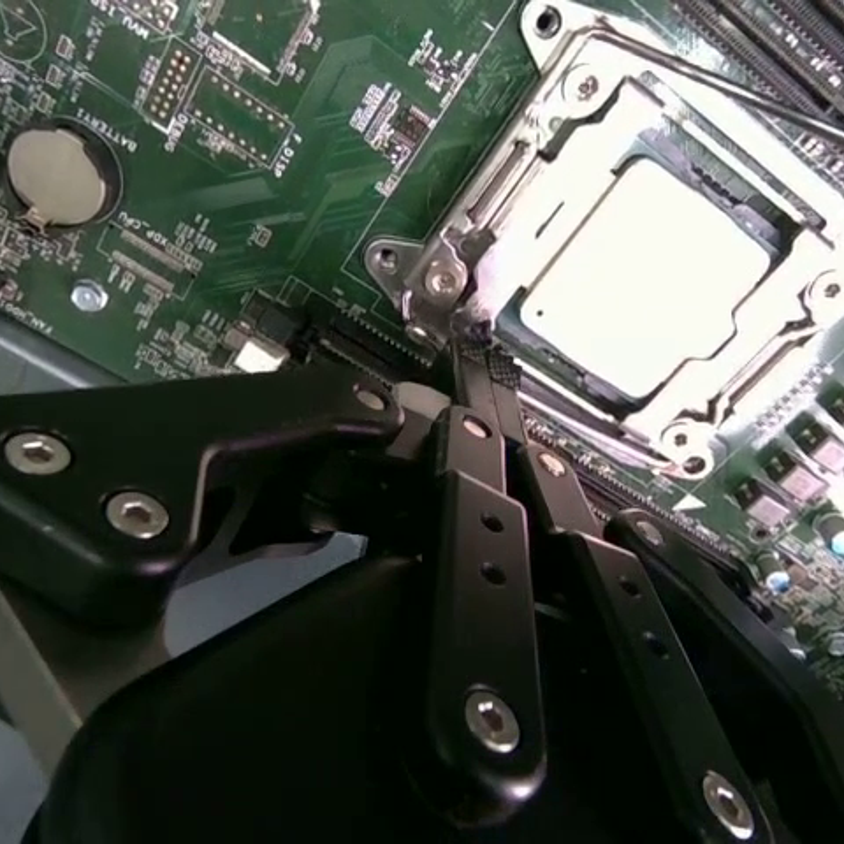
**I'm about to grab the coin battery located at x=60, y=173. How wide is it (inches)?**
0.9 inches

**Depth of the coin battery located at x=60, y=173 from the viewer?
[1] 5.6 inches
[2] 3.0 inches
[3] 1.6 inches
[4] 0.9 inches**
[1]

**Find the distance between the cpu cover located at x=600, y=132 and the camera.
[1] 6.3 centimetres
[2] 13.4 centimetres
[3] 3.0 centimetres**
[2]

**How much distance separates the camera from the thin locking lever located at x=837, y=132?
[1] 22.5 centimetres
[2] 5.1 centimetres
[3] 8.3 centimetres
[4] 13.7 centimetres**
[4]

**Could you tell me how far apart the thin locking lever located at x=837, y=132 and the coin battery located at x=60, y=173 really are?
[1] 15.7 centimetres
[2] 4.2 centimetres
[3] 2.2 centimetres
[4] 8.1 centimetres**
[1]

